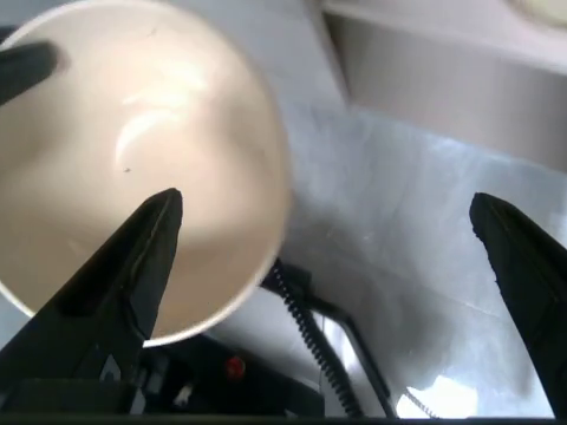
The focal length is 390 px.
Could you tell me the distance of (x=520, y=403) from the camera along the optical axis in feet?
2.025

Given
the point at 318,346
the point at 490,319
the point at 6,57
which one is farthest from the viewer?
the point at 490,319

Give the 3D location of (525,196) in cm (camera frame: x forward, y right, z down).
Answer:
(61.5, 40.1, -2.7)

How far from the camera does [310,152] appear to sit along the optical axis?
0.725m

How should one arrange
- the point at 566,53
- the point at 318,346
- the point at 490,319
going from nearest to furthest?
the point at 566,53 → the point at 318,346 → the point at 490,319

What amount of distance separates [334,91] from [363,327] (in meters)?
0.430

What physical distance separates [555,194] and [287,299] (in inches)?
18.56

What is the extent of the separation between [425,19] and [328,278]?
19.99 inches

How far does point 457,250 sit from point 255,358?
0.385 m

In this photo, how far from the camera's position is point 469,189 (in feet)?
2.113

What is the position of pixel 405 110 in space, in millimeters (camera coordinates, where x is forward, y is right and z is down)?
(556, 181, -151)

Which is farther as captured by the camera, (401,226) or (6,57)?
(401,226)

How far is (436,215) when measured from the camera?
0.660 m

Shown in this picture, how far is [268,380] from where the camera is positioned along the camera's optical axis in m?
0.509

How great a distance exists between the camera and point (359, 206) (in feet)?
2.299

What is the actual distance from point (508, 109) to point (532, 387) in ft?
1.493

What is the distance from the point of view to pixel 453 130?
21.25 inches

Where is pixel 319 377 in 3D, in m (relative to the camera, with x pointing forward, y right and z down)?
(0.491, 0.047, 0.211)

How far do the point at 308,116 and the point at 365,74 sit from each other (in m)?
0.173

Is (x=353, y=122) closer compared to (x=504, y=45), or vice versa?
(x=504, y=45)

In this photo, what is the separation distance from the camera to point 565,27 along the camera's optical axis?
0.869 ft

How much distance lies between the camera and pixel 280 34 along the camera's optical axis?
365mm
